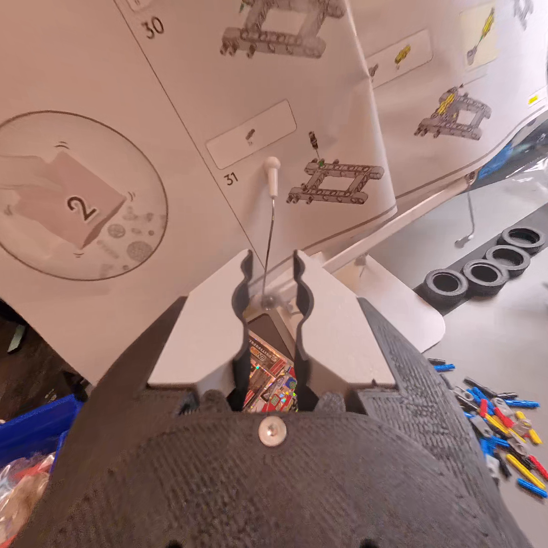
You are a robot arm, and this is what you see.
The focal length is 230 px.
1. Along the viewing direction, how far away is the surface at (x=468, y=17)? Use a full sentence.
The depth of the surface at (x=468, y=17) is 14.8 cm.
2. What's the 3D distance the open instruction booklet seen at (x=207, y=98) to the surface at (x=89, y=245)? Use a full sentence.
Taking depth into account, the open instruction booklet seen at (x=207, y=98) and the surface at (x=89, y=245) are 10.4 cm apart.
3. I want the depth gap: how far behind the open instruction booklet seen at (x=207, y=98) is the surface at (x=449, y=280)? Use a full sentence.
The range offset of the surface at (x=449, y=280) beyond the open instruction booklet seen at (x=207, y=98) is 16.5 cm.
4. Let me know whether the sticker sheet seen at (x=267, y=379) is farther from the camera than 60 cm. Answer yes or no.
no
5. As seen in the photo, which lies farther from the camera: the blue bin seen at (x=29, y=421) or the surface at (x=363, y=164)? Use a full sentence.
Between the blue bin seen at (x=29, y=421) and the surface at (x=363, y=164), the one lying at greater depth is the blue bin seen at (x=29, y=421).
